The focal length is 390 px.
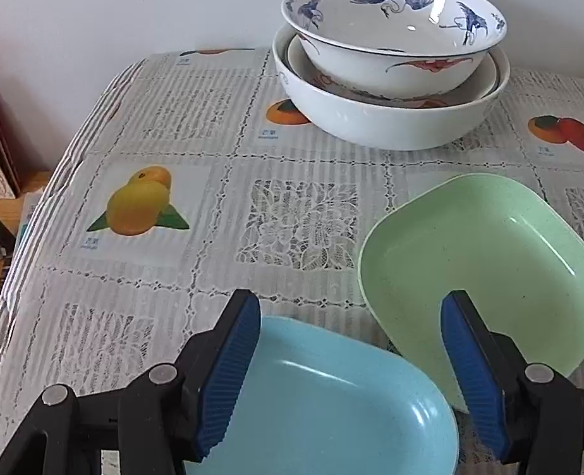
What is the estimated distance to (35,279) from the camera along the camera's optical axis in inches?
10.17

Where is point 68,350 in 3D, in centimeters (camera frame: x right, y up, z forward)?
(-15.4, -7.9, 22.6)

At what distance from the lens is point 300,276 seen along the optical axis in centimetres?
24.5

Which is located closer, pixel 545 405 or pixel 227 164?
pixel 545 405

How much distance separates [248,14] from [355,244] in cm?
29.3

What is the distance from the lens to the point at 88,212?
0.290 meters

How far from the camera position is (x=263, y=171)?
0.974 ft

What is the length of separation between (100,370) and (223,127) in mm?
222

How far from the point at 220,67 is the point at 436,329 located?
335 mm

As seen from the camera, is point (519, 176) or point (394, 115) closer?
point (394, 115)

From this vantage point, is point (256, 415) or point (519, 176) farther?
point (519, 176)

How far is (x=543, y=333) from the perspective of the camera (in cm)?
20.3

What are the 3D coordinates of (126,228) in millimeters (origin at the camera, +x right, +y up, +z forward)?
(-127, 4, 278)

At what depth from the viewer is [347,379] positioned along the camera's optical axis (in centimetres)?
19.2

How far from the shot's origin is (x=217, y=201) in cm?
28.5

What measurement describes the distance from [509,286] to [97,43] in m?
0.519

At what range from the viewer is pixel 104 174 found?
31.1cm
